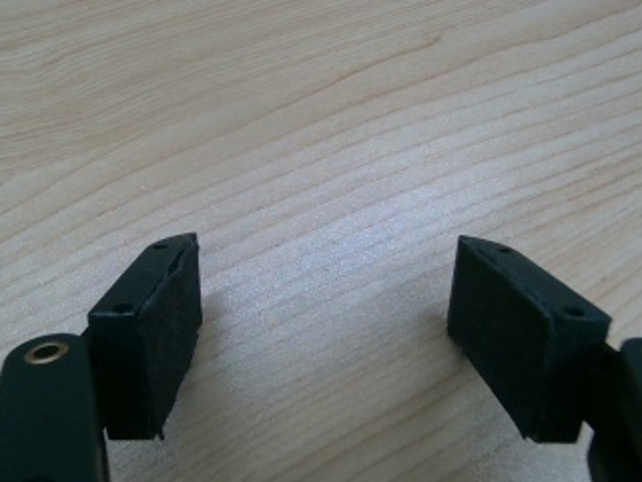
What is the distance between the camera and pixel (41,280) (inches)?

4.2 inches

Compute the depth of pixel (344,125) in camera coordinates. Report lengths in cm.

14.2 centimetres

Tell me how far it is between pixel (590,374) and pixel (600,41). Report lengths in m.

0.156 metres

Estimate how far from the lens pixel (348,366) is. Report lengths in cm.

10.3 centimetres

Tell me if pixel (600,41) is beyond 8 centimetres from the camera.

Yes

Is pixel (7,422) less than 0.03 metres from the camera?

No

